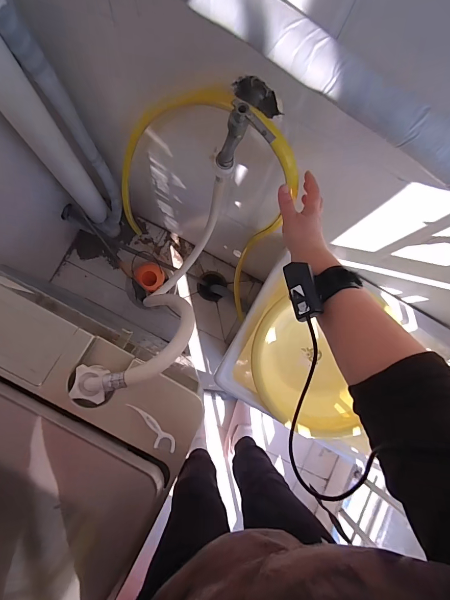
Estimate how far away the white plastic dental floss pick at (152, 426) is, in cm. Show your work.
Opposite edges: (126, 404), (175, 450)
Physical span ≈ 7.6 cm
Span in pixels = √((175 − 126)² + (450 − 404)²) = 67 px
Focal length ≈ 330 px
Depth = focal length × physical span / span in pixels = 330 × 7.6 / 67 = 37.4 cm
